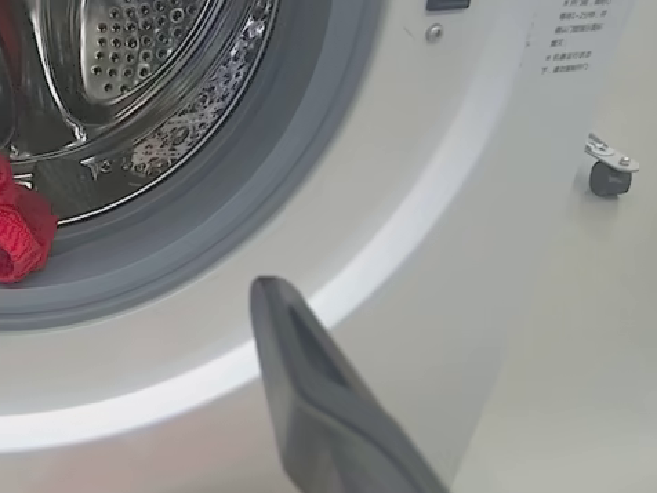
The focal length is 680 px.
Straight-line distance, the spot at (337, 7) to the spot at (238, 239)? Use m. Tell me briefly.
roughly 0.128 m
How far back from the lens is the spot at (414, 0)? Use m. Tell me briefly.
Roughly 0.307 m from the viewpoint.
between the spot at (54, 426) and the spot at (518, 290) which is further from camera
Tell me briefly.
That would be the spot at (518, 290).
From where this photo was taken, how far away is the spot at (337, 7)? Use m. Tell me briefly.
0.292 m.
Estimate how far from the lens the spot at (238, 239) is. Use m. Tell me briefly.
I'd estimate 0.358 m.
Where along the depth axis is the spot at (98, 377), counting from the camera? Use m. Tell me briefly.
It's about 0.374 m away.
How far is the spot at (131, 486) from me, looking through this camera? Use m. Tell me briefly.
Looks like 0.424 m.
